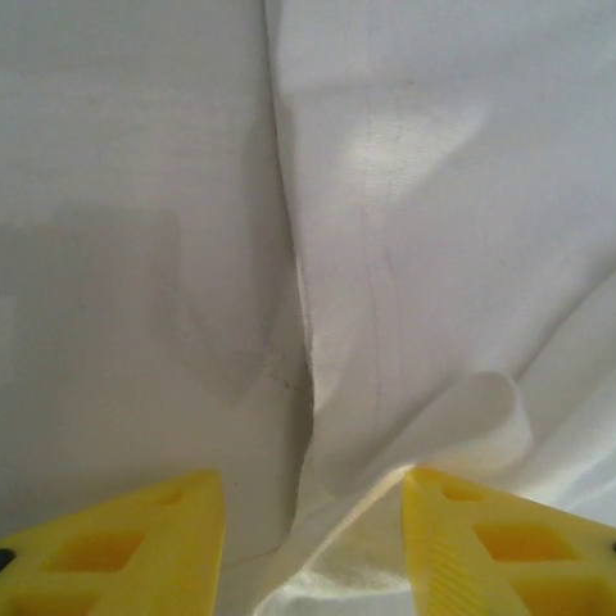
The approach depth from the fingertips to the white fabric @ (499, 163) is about 0.050 m.
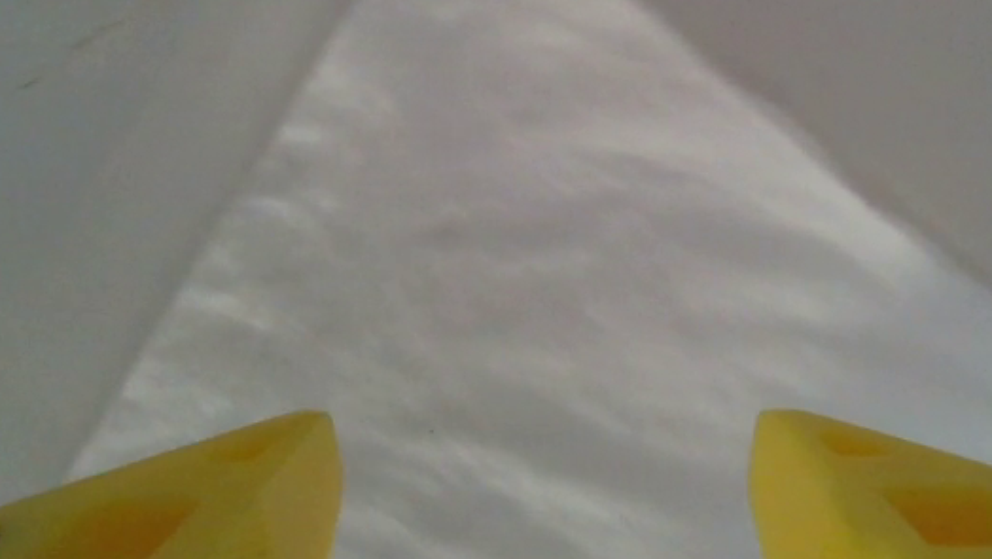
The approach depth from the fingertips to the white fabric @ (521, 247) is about 0.080 m.
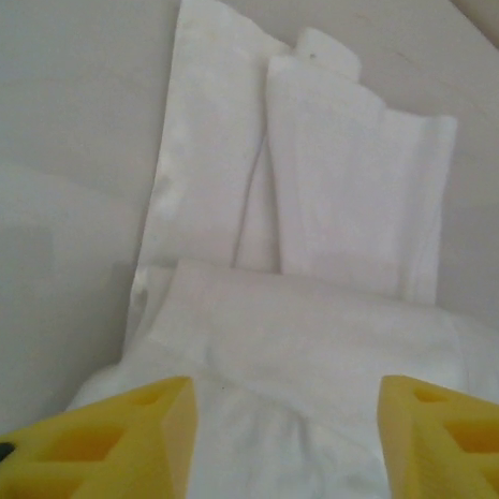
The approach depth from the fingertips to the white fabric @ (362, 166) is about 0.188 m.
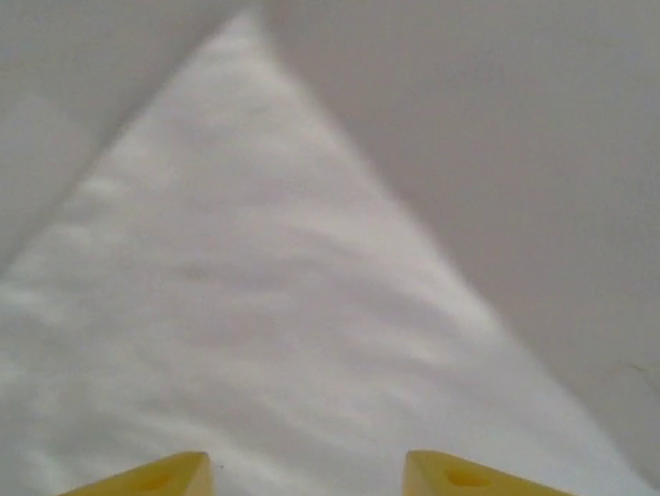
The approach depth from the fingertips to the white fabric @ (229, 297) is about 0.096 m.
